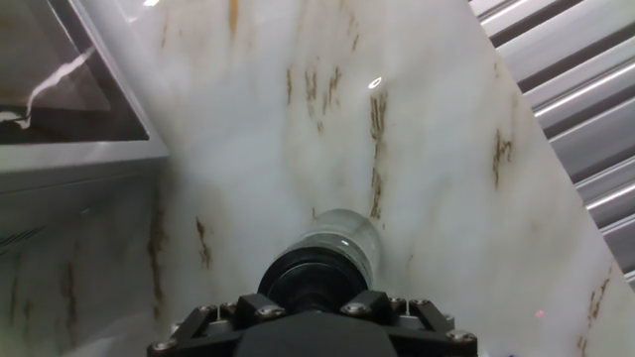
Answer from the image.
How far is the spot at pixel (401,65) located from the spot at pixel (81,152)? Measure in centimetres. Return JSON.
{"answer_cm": 22.8}
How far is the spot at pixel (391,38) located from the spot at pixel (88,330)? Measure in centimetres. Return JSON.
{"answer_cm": 37.2}
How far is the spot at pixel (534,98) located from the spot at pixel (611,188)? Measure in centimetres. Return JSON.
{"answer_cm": 8.7}
